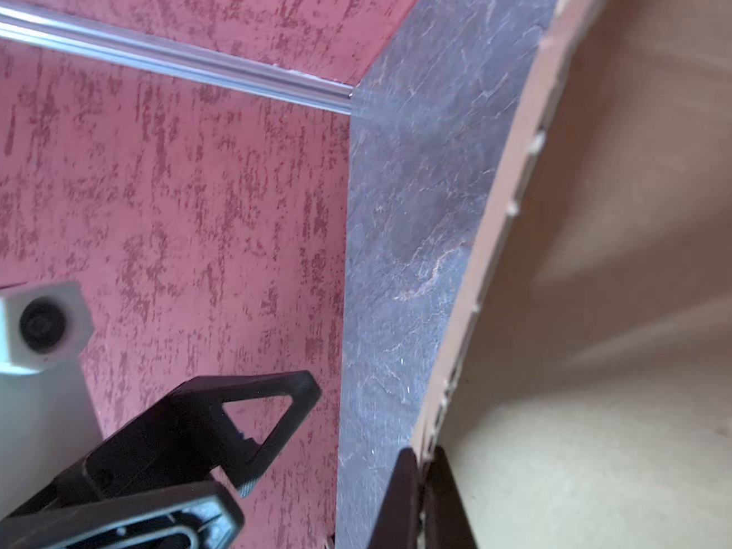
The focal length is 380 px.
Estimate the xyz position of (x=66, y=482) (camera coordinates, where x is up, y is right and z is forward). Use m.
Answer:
(-0.078, -0.118, 0.174)

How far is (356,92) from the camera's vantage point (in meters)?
0.597

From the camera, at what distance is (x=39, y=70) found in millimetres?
565

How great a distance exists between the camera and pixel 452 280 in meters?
0.313

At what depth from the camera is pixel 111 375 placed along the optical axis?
597 millimetres

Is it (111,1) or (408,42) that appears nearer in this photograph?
(408,42)

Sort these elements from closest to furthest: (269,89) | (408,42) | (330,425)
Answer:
(408,42), (269,89), (330,425)

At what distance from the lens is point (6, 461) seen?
170 millimetres

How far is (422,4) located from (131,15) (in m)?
0.402

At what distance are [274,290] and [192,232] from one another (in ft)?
0.490

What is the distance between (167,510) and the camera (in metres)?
0.129

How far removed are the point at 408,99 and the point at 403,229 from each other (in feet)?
0.443

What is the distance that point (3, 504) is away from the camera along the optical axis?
16.9 cm

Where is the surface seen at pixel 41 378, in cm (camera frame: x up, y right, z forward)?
(-4.0, -13.3, 18.0)

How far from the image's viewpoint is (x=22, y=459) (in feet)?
0.573

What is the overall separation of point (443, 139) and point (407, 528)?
31.6 centimetres

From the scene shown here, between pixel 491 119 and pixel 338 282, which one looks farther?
pixel 338 282

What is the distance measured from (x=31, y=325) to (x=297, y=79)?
0.574 metres

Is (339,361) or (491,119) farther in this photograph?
(339,361)

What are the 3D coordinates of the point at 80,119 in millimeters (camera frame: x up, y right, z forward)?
(207, -395, 579)

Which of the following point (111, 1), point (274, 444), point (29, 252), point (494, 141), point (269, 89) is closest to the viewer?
point (274, 444)

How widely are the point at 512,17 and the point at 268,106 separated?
49.6 centimetres

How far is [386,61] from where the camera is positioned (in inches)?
18.64
